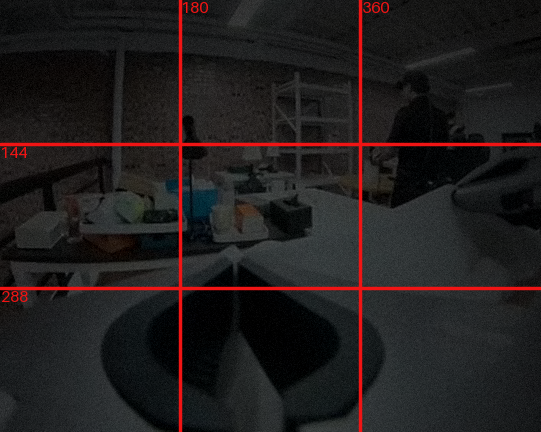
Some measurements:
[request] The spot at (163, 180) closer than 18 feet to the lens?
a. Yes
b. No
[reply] a
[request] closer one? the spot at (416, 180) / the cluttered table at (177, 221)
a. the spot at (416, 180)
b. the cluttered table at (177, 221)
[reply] b
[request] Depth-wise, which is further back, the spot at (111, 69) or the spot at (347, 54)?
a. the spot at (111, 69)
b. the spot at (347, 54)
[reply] b
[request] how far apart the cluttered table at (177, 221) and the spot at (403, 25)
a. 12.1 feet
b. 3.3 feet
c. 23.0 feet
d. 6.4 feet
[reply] a
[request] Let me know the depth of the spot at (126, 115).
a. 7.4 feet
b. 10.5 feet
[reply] a
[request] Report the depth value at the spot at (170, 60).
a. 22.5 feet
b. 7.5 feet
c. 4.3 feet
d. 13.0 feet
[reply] b
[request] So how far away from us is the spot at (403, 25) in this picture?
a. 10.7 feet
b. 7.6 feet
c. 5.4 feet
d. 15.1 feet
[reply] b
